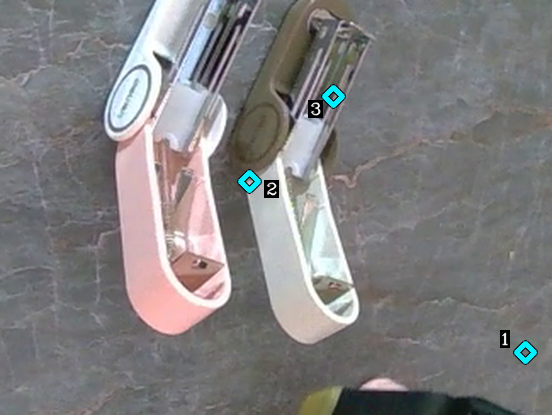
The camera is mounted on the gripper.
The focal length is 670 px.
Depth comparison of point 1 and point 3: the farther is point 1.
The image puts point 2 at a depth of 8.5 in.
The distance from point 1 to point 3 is 9.4 in.
